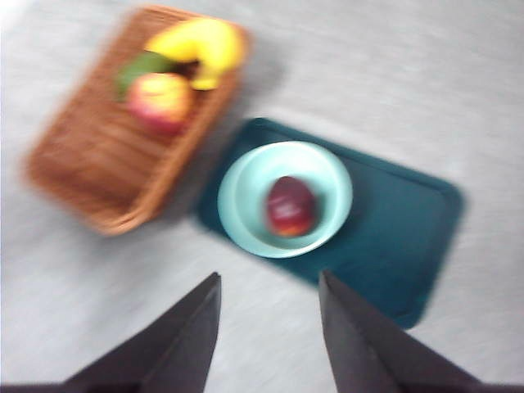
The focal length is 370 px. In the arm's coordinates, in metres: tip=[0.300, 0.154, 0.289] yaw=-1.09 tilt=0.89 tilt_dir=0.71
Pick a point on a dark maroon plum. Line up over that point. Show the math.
Dark maroon plum: at (291, 205)
Spot straight below the gripper: (340, 353)
Gap right in the picture ≈ -0.030 m
Gap up in the picture ≈ 0.124 m
Picture right, in the arm's axes = (cos(yaw), sin(yaw)) = (cos(-1.09), sin(-1.09)) = (0.462, -0.887)
Picture up, in the arm's axes = (-sin(yaw), cos(yaw)) = (0.887, 0.462)
Move = gap right × picture right + gap up × picture up = -0.030 × (0.462, -0.887) + 0.124 × (0.887, 0.462) = (0.096, 0.084) m
Goal = tip + move = (0.300, 0.154) + (0.096, 0.084) = (0.396, 0.238) m
Length of the move = √(0.096² + 0.084²) = 0.128 m
Lined up before moving (within 0.02 m)? 0.128 ≥ 0.02, so no
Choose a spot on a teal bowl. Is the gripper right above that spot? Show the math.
Teal bowl: at (246, 192)
Spot straight below the gripper: (340, 353)
Gap right in the picture ≈ -0.081 m
Gap up in the picture ≈ 0.153 m
Picture right, in the arm's axes = (cos(yaw), sin(yaw)) = (cos(-1.09), sin(-1.09)) = (0.462, -0.887)
Picture up, in the arm's axes = (-sin(yaw), cos(yaw)) = (0.887, 0.462)
Move = gap right × picture right + gap up × picture up = -0.081 × (0.462, -0.887) + 0.153 × (0.887, 0.462) = (0.098, 0.143) m
Goal = tip + move = (0.300, 0.154) + (0.098, 0.143) = (0.398, 0.297) m
Length of the move = √(0.098² + 0.143²) = 0.173 m
Lined up (within 0.02 m)? 0.173 ≥ 0.02, so no
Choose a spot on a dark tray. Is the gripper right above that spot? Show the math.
Dark tray: at (393, 246)
Spot straight below the gripper: (340, 353)
Gap right in the picture ≈ 0.062 m
Gap up in the picture ≈ 0.099 m
Picture right, in the arm's axes = (cos(yaw), sin(yaw)) = (cos(-1.09), sin(-1.09)) = (0.462, -0.887)
Picture up, in the arm's axes = (-sin(yaw), cos(yaw)) = (0.887, 0.462)
Move = gap right × picture right + gap up × picture up = 0.062 × (0.462, -0.887) + 0.099 × (0.887, 0.462) = (0.116, -0.009) m
Goal = tip + move = (0.300, 0.154) + (0.116, -0.009) = (0.416, 0.145) m
Length of the move = √(0.116² + (-0.009)²) = 0.116 m
Lined up (within 0.02 m)? 0.116 ≥ 0.02, so no
